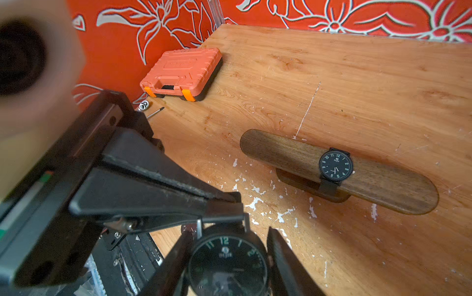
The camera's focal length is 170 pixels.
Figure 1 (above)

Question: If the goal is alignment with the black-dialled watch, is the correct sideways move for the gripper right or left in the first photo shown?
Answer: right

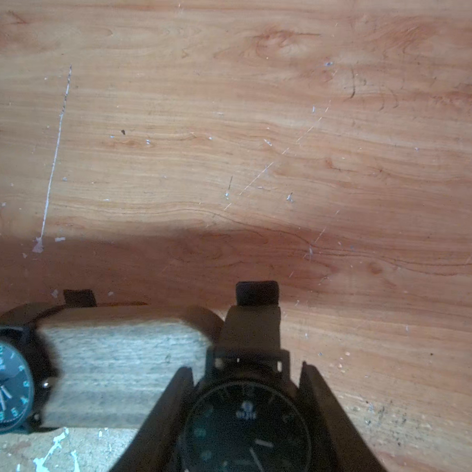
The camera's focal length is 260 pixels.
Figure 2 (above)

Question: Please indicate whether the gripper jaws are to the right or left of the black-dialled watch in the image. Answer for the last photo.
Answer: right

